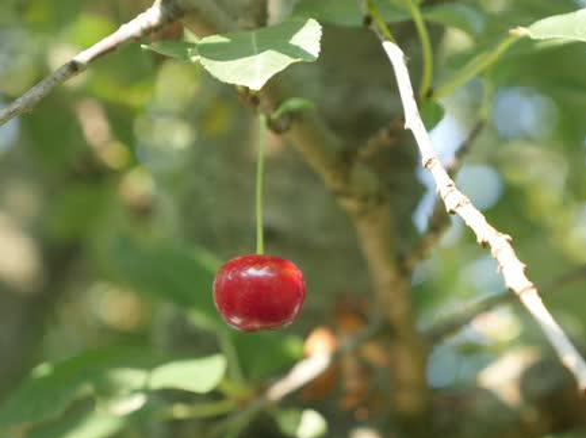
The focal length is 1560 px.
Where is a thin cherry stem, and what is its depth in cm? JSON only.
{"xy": [260, 185], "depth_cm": 35.0}
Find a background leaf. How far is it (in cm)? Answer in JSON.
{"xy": [190, 375], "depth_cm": 41.0}
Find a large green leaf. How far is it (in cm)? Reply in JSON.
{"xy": [260, 52], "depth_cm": 31.1}
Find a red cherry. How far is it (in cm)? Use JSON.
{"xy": [259, 292], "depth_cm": 34.5}
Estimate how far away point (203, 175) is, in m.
0.51
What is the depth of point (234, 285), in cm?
34.5
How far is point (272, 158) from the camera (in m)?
0.49
